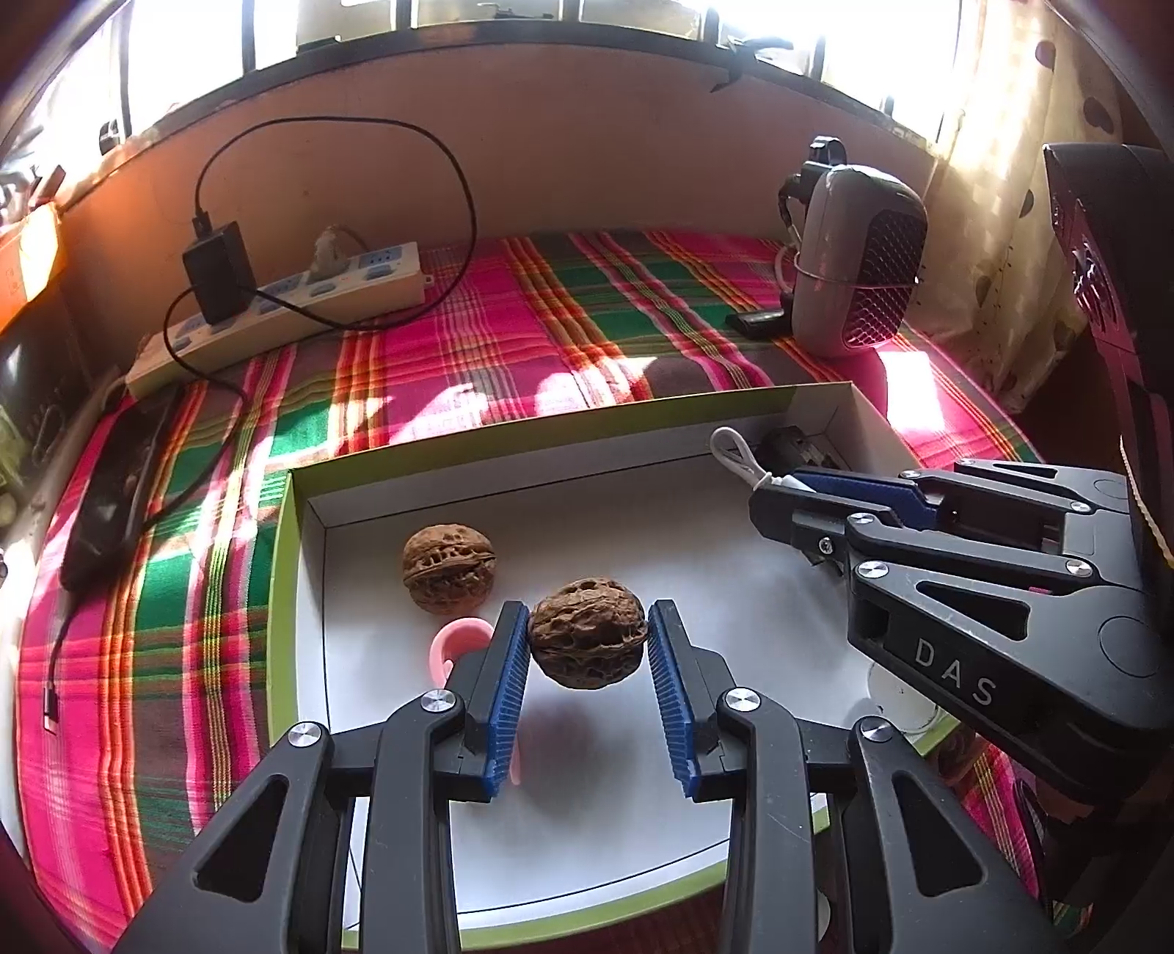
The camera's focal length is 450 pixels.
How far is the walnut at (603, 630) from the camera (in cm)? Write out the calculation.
Real span ≈ 2.9 cm
Edges: (531, 648), (645, 620)
Span in the image = √((645 - 531)² + (648 - 620)²) = 117 px
Depth = focal length · real span / span in the image = 450 · 2.9 / 117 = 11.2 cm
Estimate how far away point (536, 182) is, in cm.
33.3
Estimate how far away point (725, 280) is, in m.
0.330
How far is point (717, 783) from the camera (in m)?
0.064
